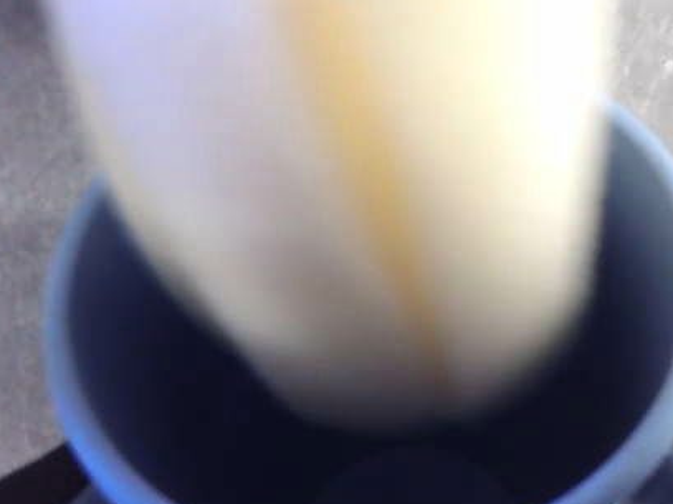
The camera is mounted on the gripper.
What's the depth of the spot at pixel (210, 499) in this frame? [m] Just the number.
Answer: 0.11
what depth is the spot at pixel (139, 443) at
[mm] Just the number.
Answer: 90
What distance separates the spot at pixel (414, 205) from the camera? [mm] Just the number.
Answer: 116
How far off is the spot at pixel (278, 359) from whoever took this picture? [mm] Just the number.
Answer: 123
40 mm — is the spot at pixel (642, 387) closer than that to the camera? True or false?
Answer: false
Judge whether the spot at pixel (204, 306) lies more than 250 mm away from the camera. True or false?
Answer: false
